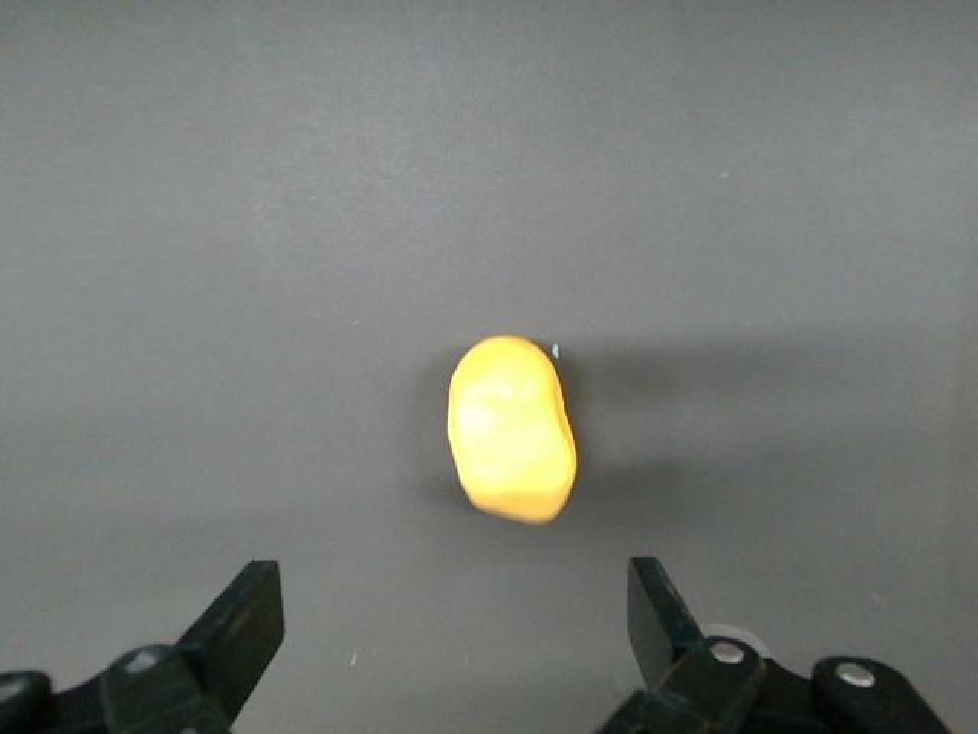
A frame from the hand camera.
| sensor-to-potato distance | 27.3 centimetres |
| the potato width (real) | 5.8 centimetres |
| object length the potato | 9.3 centimetres |
